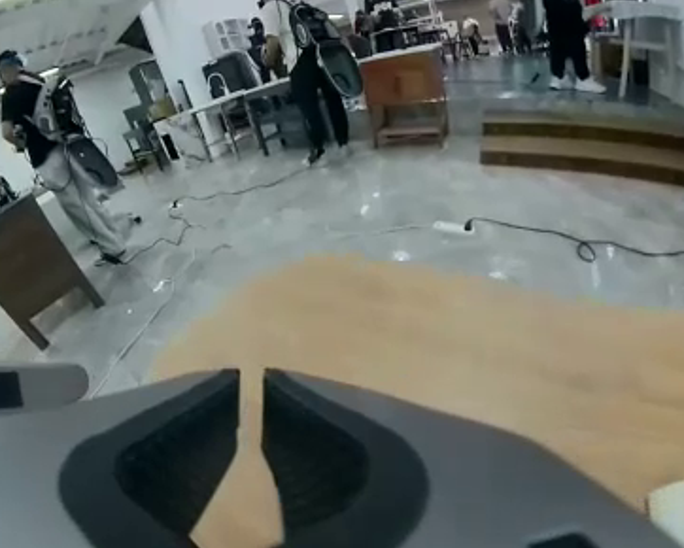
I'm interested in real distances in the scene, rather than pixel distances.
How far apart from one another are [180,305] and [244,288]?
0.852m

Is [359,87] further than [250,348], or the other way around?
[359,87]

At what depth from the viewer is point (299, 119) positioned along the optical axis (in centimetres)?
272.9

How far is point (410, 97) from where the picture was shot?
193.0cm

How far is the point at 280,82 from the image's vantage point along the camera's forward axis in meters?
2.241

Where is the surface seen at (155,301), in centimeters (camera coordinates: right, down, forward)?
(-89.8, 16.4, 121.0)

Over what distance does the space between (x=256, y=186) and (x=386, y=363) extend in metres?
2.129

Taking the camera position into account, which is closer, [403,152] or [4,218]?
[4,218]

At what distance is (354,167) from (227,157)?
1974 millimetres

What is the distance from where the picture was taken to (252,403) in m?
0.351

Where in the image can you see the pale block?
(673, 514)

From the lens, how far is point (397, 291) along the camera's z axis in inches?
18.55

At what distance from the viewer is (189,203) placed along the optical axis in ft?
7.188

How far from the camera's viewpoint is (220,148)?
3429mm

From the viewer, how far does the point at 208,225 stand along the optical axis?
1.770 meters

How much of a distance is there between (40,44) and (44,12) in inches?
42.73

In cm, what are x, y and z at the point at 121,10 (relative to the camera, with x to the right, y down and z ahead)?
(-284.4, -375.1, 215.1)

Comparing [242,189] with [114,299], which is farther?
[242,189]
